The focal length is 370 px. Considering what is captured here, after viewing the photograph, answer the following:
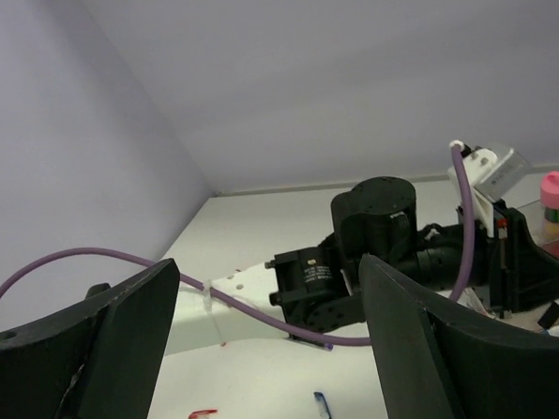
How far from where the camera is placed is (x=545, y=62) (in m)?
0.58

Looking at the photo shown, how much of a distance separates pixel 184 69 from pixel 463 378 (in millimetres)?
956

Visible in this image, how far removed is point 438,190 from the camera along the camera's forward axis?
73.9 centimetres

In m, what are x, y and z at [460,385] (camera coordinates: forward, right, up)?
(0.066, 0.033, -0.032)

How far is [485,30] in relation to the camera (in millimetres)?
584

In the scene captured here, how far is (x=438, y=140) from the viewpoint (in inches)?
29.58

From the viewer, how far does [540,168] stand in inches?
26.75

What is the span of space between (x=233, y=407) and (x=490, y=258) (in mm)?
444

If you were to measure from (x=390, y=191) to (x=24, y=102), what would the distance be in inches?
31.80

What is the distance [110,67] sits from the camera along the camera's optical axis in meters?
0.93

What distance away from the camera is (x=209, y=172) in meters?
1.15

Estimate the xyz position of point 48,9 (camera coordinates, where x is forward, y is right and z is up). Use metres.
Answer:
(0.815, -0.507, 0.438)

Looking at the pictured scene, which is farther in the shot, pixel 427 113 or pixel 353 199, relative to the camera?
pixel 427 113

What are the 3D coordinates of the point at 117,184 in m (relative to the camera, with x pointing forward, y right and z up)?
(0.937, -0.409, 0.064)

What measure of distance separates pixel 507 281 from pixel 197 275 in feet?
2.25

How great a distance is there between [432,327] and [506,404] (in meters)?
0.02

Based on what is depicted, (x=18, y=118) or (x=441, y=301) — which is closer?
(x=441, y=301)

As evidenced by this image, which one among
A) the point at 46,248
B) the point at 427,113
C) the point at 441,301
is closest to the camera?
the point at 441,301

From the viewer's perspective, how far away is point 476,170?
30.1 centimetres

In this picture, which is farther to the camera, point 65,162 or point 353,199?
point 65,162

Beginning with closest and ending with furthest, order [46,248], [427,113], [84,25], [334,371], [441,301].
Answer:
[441,301]
[334,371]
[427,113]
[46,248]
[84,25]

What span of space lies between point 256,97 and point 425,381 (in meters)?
0.85

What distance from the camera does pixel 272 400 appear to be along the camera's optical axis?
0.55m
